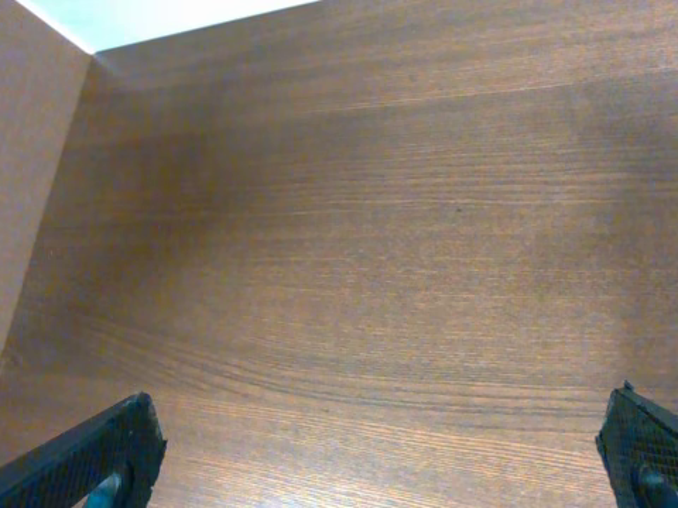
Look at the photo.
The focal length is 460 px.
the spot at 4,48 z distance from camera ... 57 centimetres
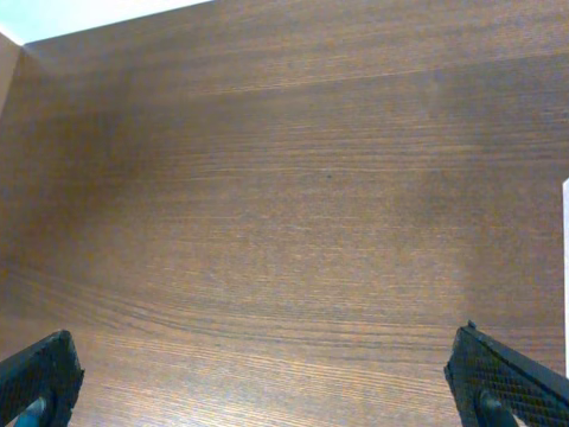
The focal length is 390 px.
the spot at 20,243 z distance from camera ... 49 centimetres
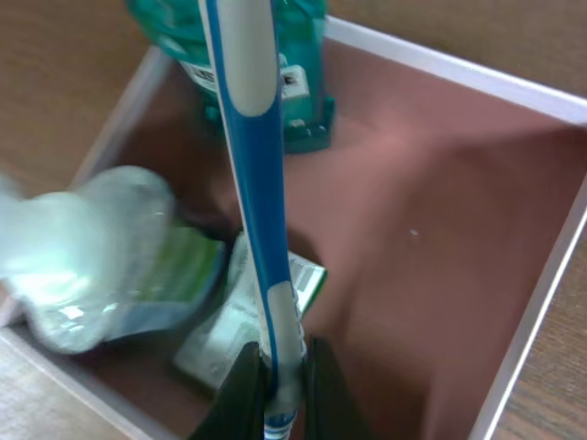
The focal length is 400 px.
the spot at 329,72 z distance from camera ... 22 centimetres
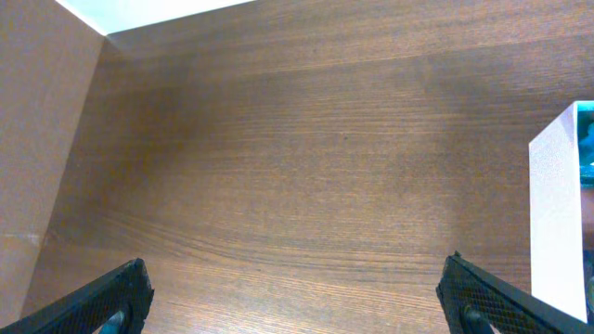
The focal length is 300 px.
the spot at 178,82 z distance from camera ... 52 centimetres
